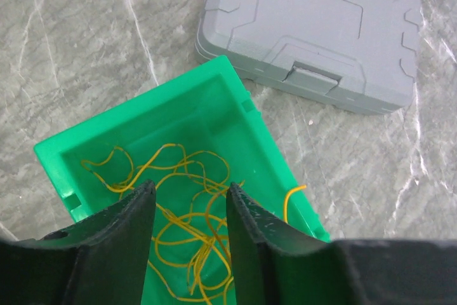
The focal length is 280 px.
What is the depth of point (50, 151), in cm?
13.9
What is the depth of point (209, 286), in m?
0.223
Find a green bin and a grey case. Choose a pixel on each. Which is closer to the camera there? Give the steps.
Green bin: at (223, 96), depth ~ 17.6 cm
Grey case: at (315, 44), depth ~ 21.9 cm
Compare the depths: 17.6 < 21.9
Closer to the camera: green bin
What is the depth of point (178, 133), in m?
0.232
